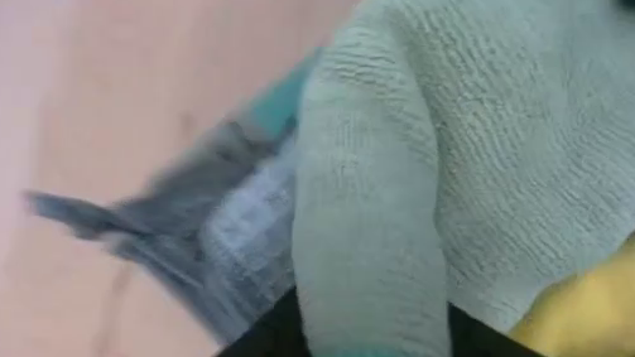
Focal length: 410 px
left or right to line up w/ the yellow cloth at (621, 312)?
Right
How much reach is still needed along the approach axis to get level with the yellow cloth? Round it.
0.01 m
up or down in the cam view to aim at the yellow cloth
Down
